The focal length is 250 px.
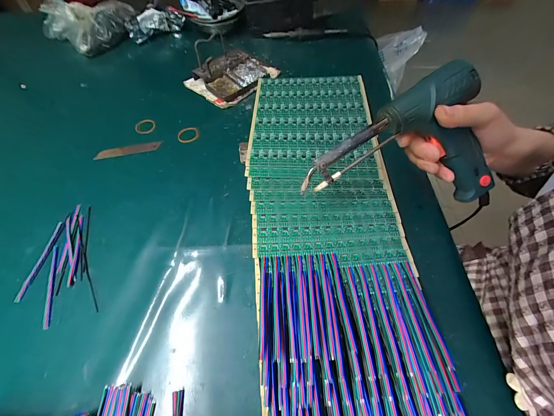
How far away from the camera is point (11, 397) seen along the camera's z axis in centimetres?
23.7

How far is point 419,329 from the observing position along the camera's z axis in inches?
9.23

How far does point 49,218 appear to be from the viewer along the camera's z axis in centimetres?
34.7

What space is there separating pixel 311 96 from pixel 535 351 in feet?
1.226

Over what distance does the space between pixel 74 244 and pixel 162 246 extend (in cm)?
10.9

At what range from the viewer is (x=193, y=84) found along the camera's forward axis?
0.497 meters

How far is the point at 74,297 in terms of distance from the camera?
0.926 ft

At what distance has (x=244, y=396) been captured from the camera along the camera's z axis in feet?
0.760

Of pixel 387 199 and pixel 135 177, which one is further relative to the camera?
pixel 135 177

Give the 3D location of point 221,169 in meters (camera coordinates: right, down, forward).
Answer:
(-0.084, -0.057, 0.383)

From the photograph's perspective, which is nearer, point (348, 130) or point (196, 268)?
point (196, 268)

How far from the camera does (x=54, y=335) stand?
0.264 metres

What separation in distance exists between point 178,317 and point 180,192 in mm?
170

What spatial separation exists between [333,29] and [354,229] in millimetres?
523

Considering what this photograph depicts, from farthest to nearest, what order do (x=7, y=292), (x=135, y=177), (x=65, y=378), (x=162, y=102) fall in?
(x=162, y=102), (x=135, y=177), (x=7, y=292), (x=65, y=378)

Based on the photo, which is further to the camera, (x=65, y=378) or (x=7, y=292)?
(x=7, y=292)

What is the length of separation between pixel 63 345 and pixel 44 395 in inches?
1.63

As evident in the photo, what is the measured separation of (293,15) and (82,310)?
63.9 cm

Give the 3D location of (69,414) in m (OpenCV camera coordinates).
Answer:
(-0.186, 0.185, 0.228)

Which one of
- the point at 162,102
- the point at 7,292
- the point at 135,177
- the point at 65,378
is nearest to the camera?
the point at 65,378

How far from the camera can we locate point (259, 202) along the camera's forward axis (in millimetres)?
296

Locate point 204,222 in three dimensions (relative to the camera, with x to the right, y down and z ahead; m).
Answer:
(-0.096, 0.019, 0.333)

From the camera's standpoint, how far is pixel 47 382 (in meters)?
0.243
